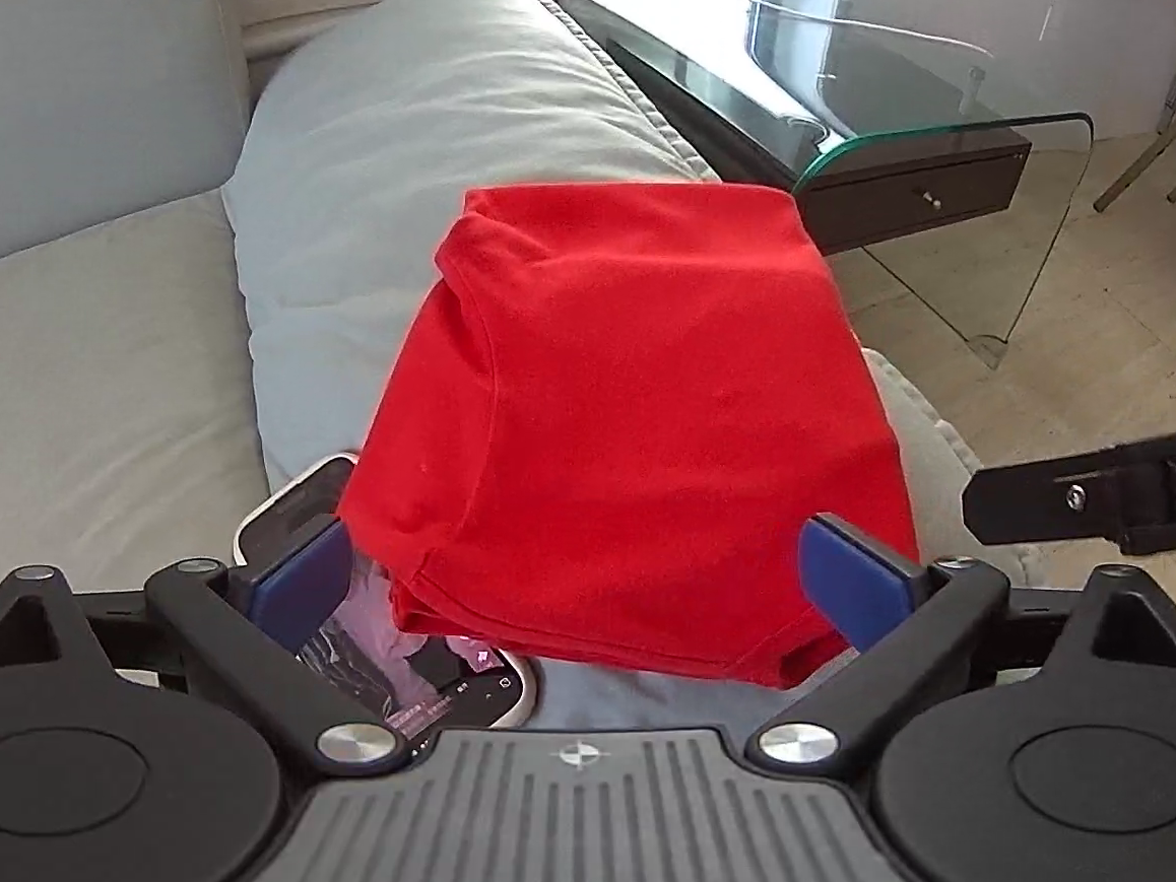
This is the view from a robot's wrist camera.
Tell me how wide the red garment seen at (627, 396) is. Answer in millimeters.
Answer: approximately 214 mm
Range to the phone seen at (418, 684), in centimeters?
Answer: approximately 26.3 cm
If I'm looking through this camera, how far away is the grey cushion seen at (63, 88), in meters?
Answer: approximately 0.497 m
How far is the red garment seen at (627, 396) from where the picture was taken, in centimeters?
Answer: approximately 29.4 cm
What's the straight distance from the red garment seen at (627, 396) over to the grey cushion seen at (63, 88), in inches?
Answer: approximately 21.7 in
